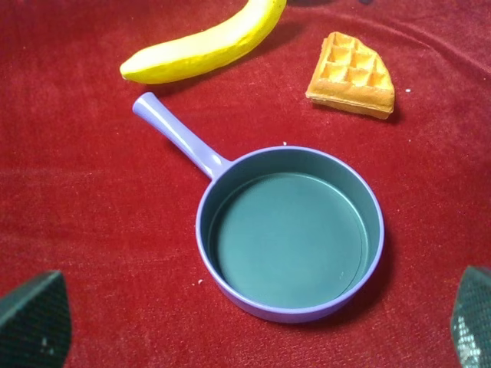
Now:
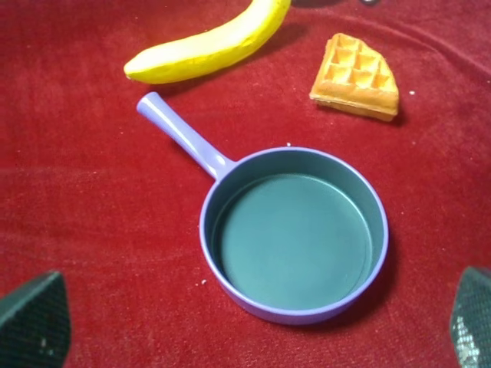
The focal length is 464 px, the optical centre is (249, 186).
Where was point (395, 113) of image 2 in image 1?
[391, 110]
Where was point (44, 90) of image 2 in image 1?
[40, 92]
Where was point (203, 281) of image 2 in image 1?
[200, 281]
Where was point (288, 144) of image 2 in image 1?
[284, 143]
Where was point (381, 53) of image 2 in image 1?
[377, 51]
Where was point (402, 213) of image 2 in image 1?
[398, 210]
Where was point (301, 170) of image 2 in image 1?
[297, 169]
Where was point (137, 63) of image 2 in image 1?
[133, 63]
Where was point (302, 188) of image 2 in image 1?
[298, 186]
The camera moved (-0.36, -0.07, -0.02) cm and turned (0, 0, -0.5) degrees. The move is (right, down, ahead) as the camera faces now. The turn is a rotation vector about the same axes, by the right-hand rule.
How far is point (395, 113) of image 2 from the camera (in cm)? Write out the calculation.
Same point in image 1: (391, 110)
Lens distortion: small
Corrected for the turn = (391, 110) rotated by (0, 0, 0.5) degrees = (392, 111)
Disparity in x = 392 - 395 = -3 px, too small to triangulate
Estimated depth ≈ 43.1 cm
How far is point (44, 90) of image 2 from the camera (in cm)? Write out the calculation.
Same point in image 1: (40, 92)
Lens distortion: small
Corrected for the turn = (40, 92) rotated by (0, 0, 0.5) degrees = (41, 90)
Disparity in x = 41 - 44 = -3 px, too small to triangulate
Estimated depth ≈ 48.8 cm
